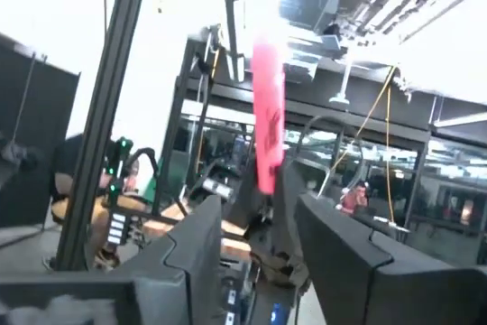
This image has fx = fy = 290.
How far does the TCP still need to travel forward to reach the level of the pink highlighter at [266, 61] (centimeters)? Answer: 6.4
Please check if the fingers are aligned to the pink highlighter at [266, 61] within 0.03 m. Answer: nope
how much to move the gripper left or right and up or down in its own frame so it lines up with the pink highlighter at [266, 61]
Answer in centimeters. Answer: right: 0.4, up: 5.0
